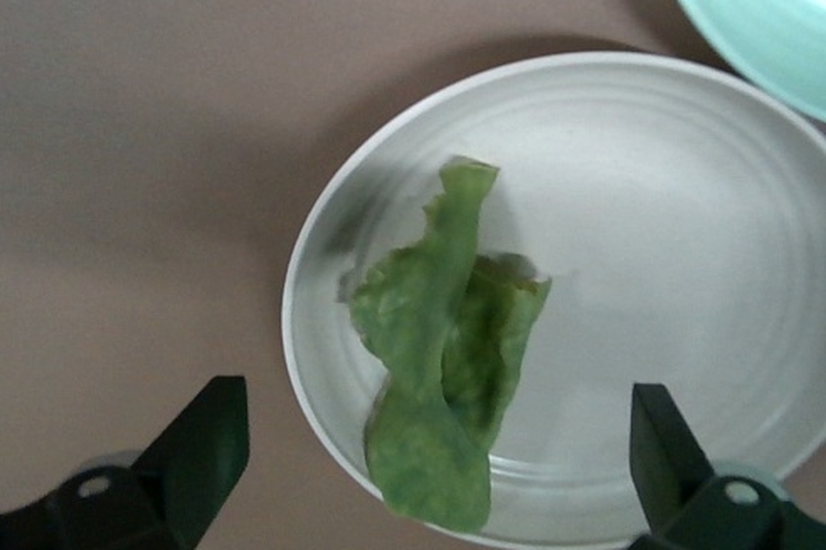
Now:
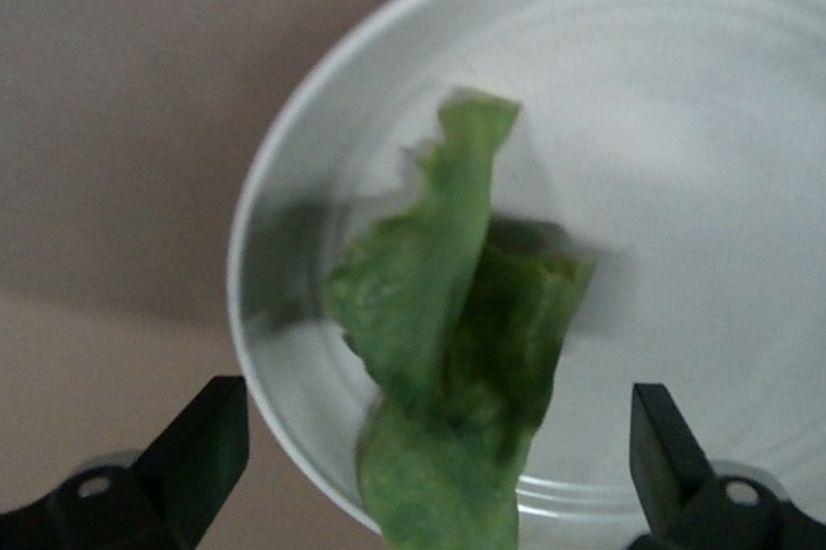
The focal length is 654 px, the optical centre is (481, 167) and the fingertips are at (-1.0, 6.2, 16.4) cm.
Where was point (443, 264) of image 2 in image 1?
[443, 282]
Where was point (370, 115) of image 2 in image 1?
[391, 174]
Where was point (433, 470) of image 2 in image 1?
[430, 438]
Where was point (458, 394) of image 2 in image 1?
[451, 378]
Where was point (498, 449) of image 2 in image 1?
[480, 419]
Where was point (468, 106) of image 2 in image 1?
[462, 170]
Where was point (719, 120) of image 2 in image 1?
[640, 182]
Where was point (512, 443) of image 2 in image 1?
[489, 414]
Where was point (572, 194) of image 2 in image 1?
[534, 232]
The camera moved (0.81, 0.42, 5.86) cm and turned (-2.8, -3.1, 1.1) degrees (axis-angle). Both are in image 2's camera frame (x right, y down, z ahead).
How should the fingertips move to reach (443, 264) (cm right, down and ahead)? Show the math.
Same point in image 1: (443, 282)
Lens distortion: small
Without the rotation = (443, 282) rotated by (2.8, 3.1, -1.1) degrees = (480, 250)
Shift in x = 480 - 443 = 37 px
Pixels from centre = 480 - 481 = -1 px
Depth = (focal length * move right - pixels from centre * move ahead) / shift = (654 * 0.81 - (-1) * 5.86) / 37 = (529.74 - (-5.86)) / 37 = 535.6 / 37 = 14.5 cm
Right of the camera = (x - centre x) * depth / focal length = (443 - 481) * 14.5 / 654 = -0.8 cm
Down from the camera = (y - centre y) * depth / focal length = (264 - 167) * 14.5 / 654 = 2.2 cm
Offset = (right, down, depth) - fingertips = (-0.8, 2.2, 14.5) - (-1.0, 6.2, 16.4) = (0.2, -4.0, -1.9) cm
Between the fingers? no
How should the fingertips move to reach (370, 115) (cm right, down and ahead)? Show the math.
Same point in image 1: (391, 174)
Lens distortion: small
Without the rotation = (391, 174) rotated by (2.8, 3.1, -1.1) degrees = (427, 143)
Shift in x = 427 - 370 = 57 px
Pixels from centre = 427 - 481 = -54 px
Depth = (focal length * move right - pixels from centre * move ahead) / shift = (654 * 0.81 - (-54) * 5.86) / 57 = (529.74 - (-316.44)) / 57 = 846.18 / 57 = 14.8 cm
Right of the camera = (x - centre x) * depth / focal length = (370 - 481) * 14.8 / 654 = -2.5 cm
Down from the camera = (y - centre y) * depth / focal length = (115 - 167) * 14.8 / 654 = -1.2 cm
Offset = (right, down, depth) - fingertips = (-2.5, -1.2, 14.8) - (-1.0, 6.2, 16.4) = (-1.5, -7.4, -1.6) cm
Between the fingers? no
